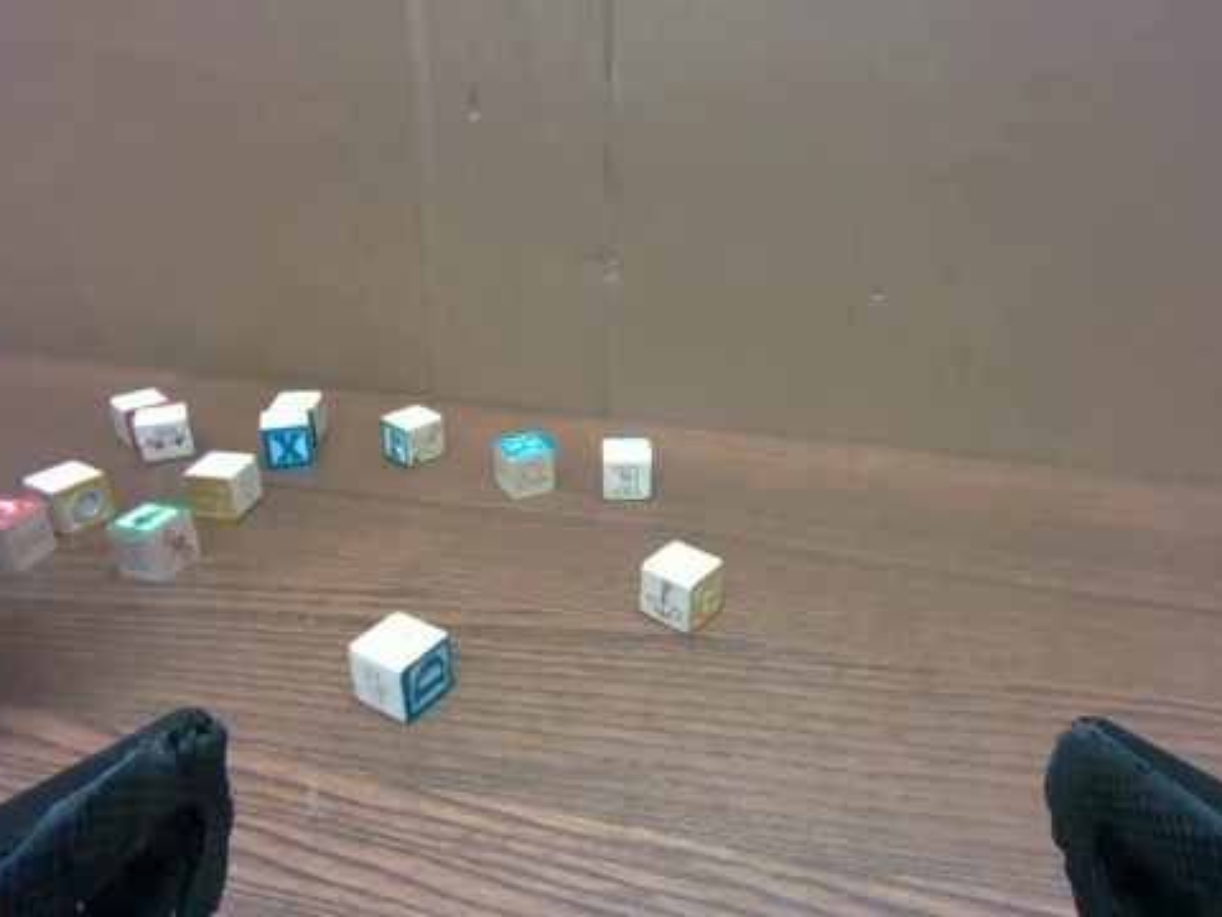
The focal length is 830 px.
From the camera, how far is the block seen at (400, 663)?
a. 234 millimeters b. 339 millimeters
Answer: b
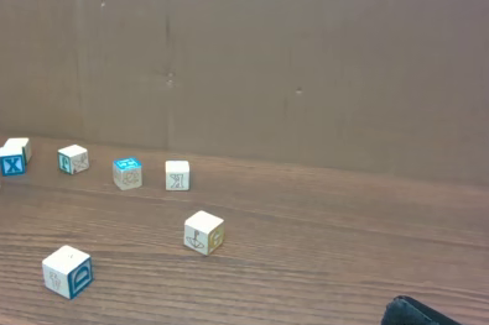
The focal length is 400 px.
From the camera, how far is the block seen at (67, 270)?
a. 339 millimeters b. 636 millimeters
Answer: a
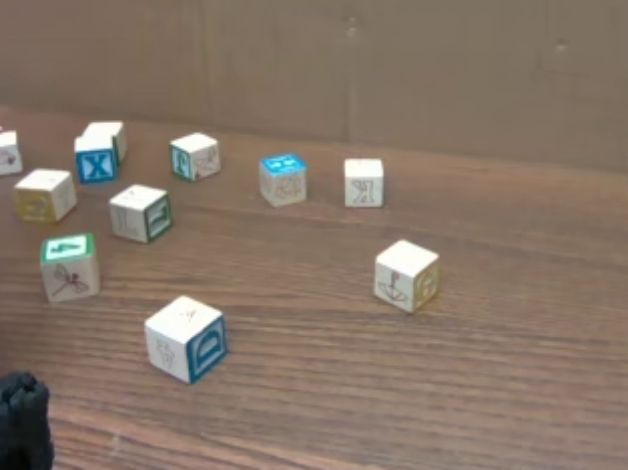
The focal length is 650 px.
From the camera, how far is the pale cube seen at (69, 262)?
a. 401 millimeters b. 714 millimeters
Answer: a
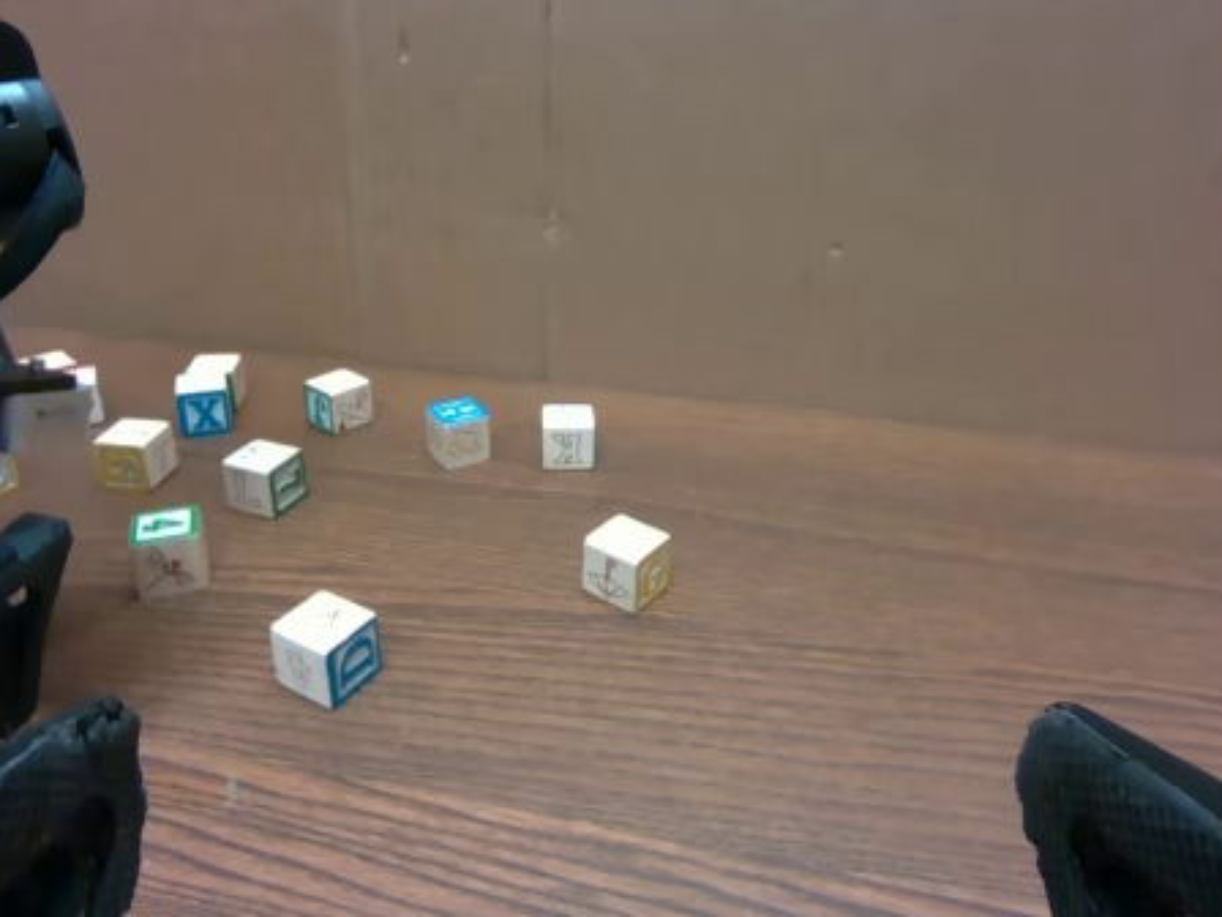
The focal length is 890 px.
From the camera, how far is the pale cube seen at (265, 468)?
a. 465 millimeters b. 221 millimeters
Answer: a
